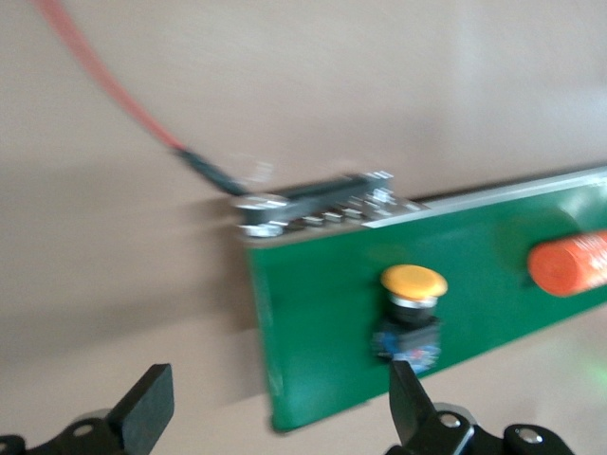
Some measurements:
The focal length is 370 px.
Does the yellow-capped button sit on the left-hand side of the gripper in this picture? True or false?

False.

Left or right: which way must the jaws travel to line up with the orange cylinder?

Right.

